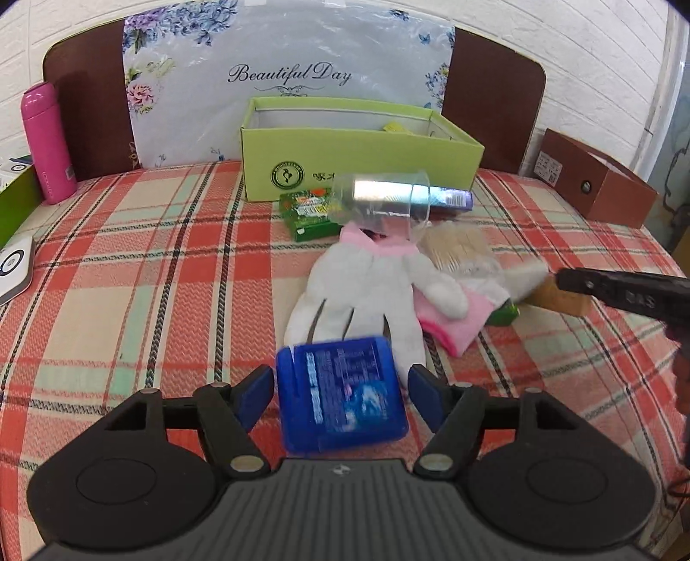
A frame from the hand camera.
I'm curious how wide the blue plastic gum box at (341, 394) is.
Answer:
About 52 millimeters
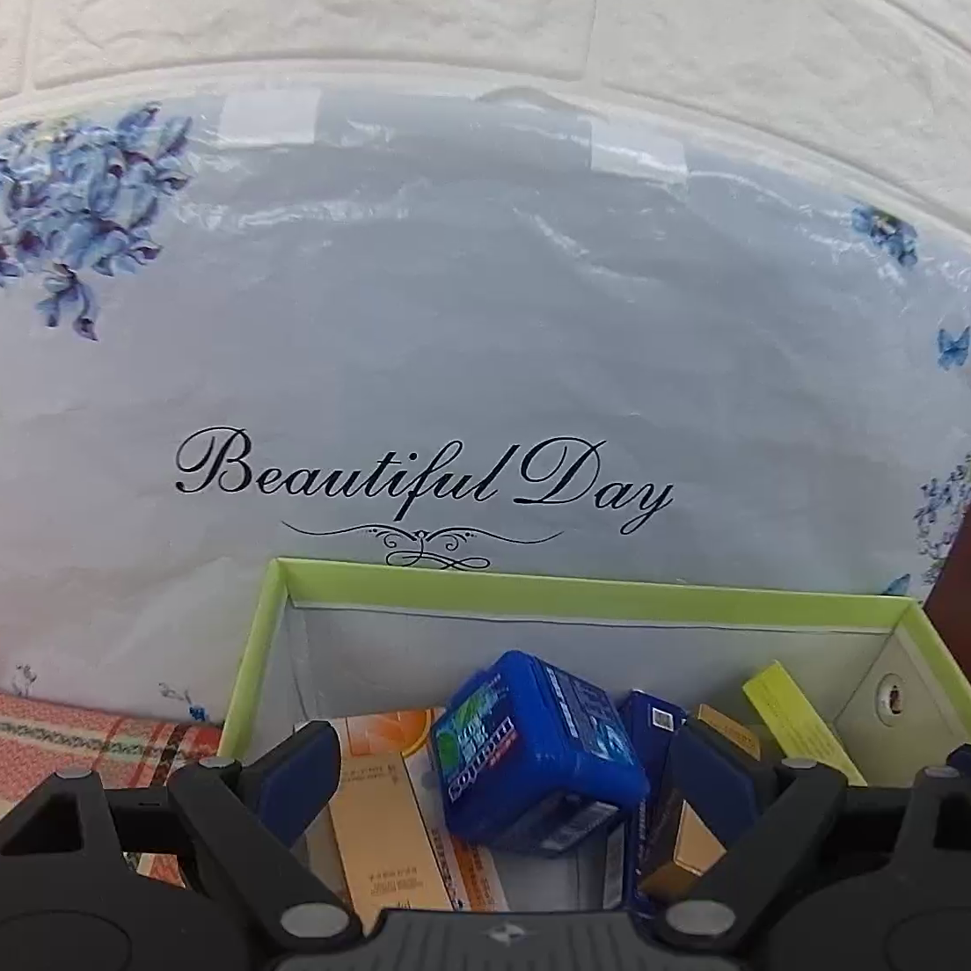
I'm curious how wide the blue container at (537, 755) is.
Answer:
About 74 millimeters
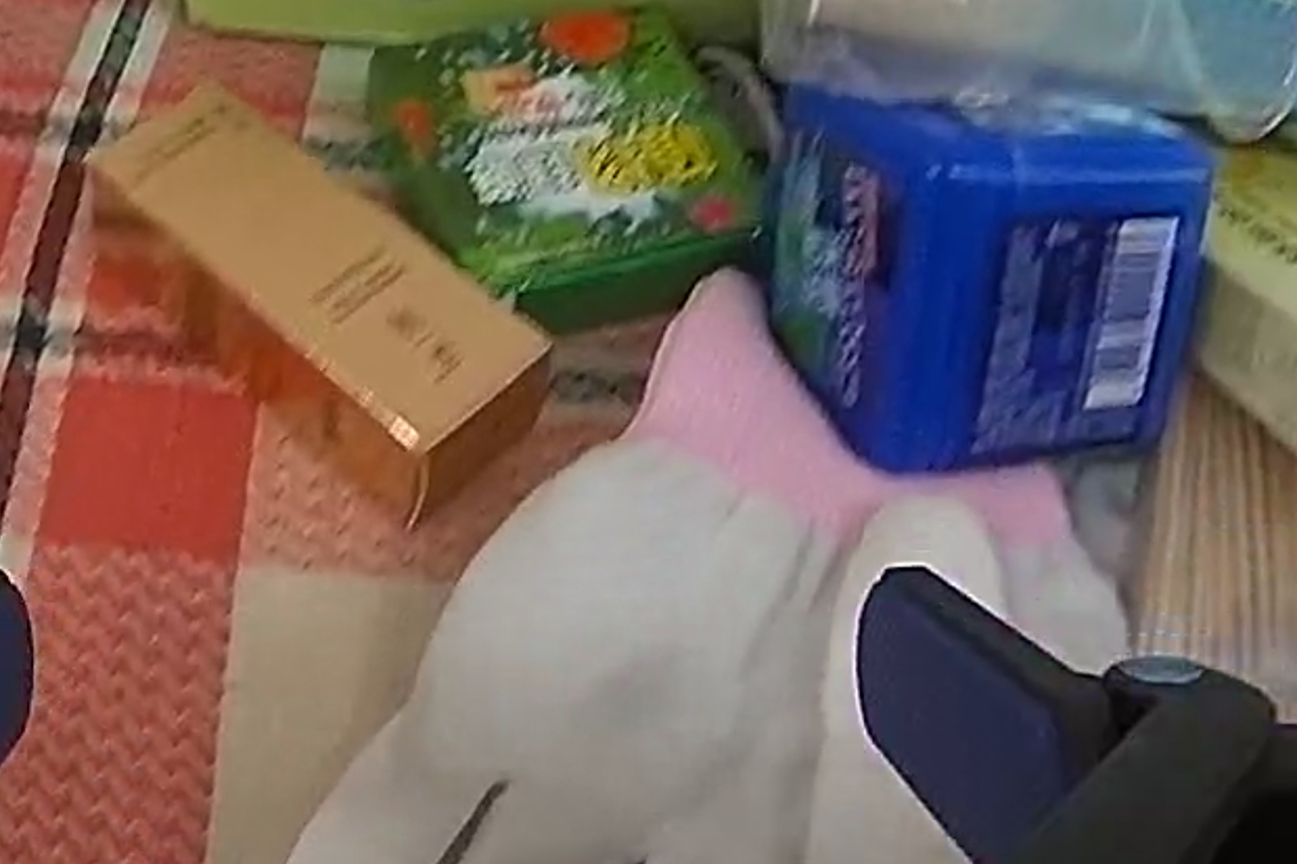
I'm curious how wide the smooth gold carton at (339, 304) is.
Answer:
About 36 millimeters
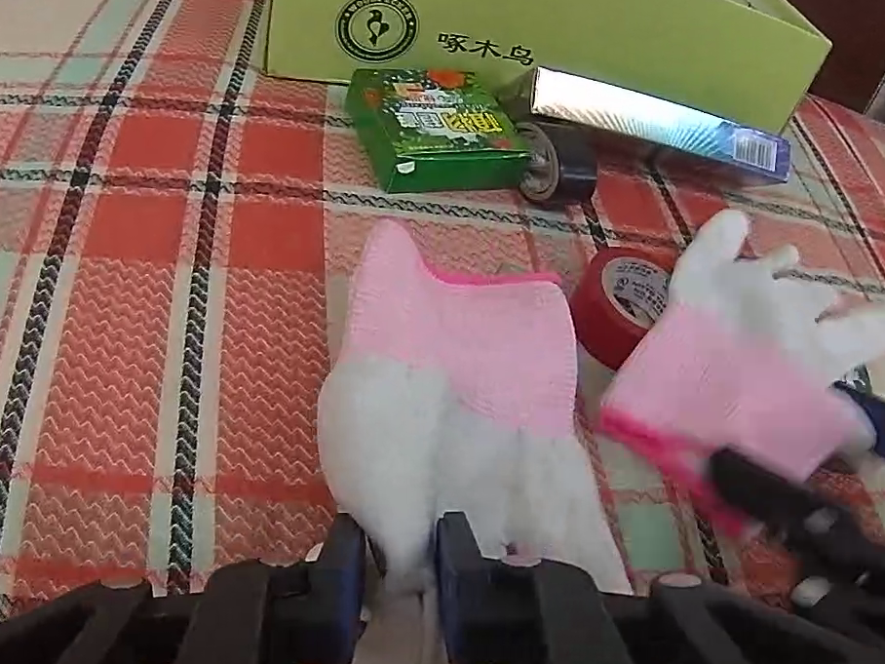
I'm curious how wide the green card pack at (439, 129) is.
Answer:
About 66 millimeters
